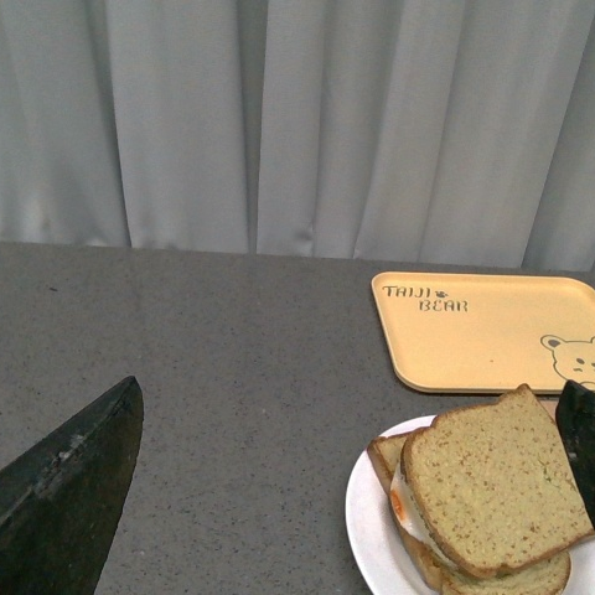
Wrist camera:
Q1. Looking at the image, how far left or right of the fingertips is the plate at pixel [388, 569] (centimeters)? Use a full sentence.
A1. To line the gripper up with the plate at pixel [388, 569], it needs to move 5.0 cm to the right.

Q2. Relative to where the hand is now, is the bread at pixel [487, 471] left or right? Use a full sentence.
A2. To center on the bread at pixel [487, 471], the arm must translate right.

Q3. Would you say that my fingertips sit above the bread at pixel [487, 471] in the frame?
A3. Yes.

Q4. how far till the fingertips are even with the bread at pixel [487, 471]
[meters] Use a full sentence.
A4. The axial distance from the jaws to the bread at pixel [487, 471] is 0.161 m.

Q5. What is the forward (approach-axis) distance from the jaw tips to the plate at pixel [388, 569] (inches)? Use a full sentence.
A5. The gripper's remaining advance to be level with the plate at pixel [388, 569] is 4.6 in.

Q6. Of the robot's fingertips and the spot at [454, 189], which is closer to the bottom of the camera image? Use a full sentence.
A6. The robot's fingertips are nearer the bottom of the camera image than the spot at [454, 189].

